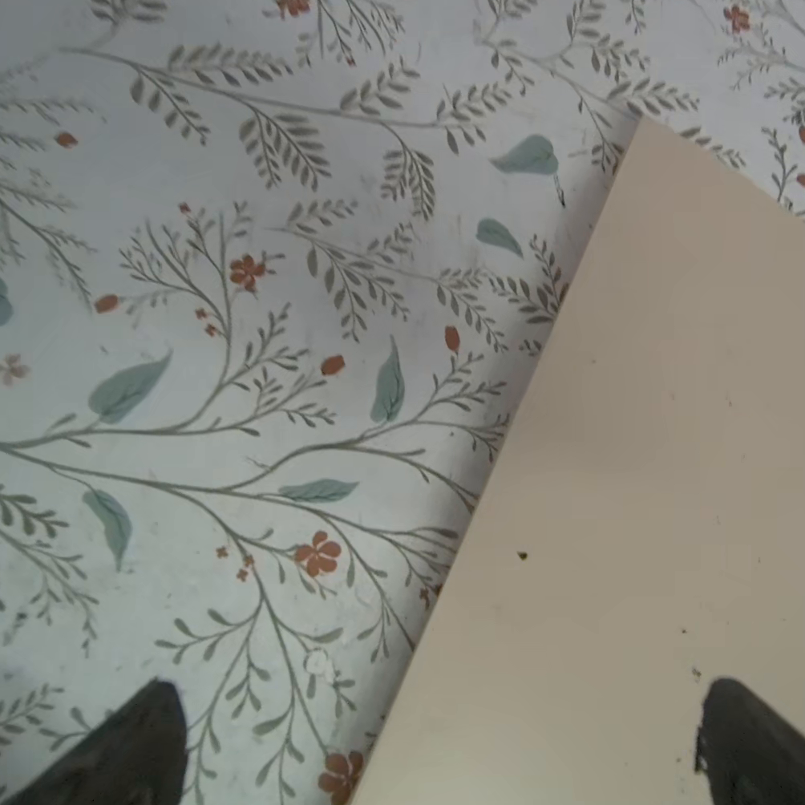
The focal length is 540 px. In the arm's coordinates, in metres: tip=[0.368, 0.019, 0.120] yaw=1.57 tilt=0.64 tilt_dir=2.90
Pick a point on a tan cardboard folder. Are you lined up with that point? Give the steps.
Tan cardboard folder: at (732, 507)
Spot straight below the gripper: (390, 593)
Gap right in the image ~ 0.151 m
Gap up in the image ~ 0.030 m
Image right, in the arm's axes = (cos(yaw), sin(yaw)) = (cos(1.57), sin(1.57)) = (0.001, 1.000)
Image up, in the arm's axes = (-sin(yaw), cos(yaw)) = (-1.000, 0.001)
Move = gap right * image right + gap up * image up = 0.151 * (0.001, 1.000) + 0.030 * (-1.000, 0.001) = (-0.030, 0.151) m
Goal = tip + move = (0.368, 0.019) + (-0.030, 0.151) = (0.338, 0.170) m
Length of the move = sqrt((-0.030)**2 + 0.151**2) = 0.154 m
Lined up (within 0.02 m)? 0.154 >= 0.02, so no
